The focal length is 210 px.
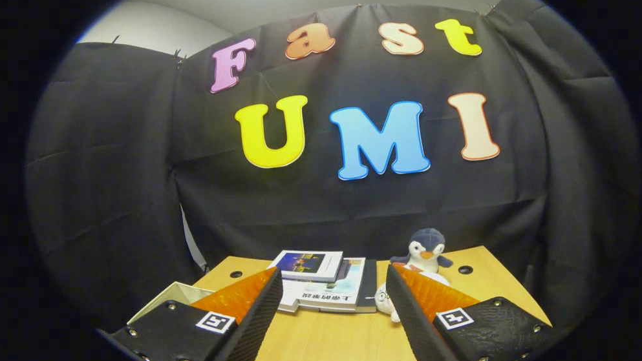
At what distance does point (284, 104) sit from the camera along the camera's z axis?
2.669ft

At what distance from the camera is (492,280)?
421 millimetres

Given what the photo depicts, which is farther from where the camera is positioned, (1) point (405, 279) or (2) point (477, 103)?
(2) point (477, 103)

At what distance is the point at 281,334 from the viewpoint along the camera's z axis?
15.85 inches

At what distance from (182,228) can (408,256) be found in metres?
1.153

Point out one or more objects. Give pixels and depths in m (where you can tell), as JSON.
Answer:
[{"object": "white toy", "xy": [385, 303], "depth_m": 0.426}, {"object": "white box", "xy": [170, 292]}]

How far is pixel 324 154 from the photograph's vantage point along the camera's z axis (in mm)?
807

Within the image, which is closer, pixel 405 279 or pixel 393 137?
pixel 405 279

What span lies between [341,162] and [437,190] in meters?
0.385

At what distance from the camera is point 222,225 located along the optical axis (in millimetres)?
962

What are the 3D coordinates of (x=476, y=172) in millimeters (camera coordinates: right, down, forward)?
(583, -42, 647)

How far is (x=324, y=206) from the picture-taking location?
83.9cm

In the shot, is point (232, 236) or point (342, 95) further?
point (232, 236)

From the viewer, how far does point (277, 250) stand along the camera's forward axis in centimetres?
92.1

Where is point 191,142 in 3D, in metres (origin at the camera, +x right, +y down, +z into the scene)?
(-0.675, -0.231, 0.944)

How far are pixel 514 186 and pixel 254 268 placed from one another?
1.134 meters

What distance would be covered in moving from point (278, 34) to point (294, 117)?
54.5 cm

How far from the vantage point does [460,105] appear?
2.087 ft
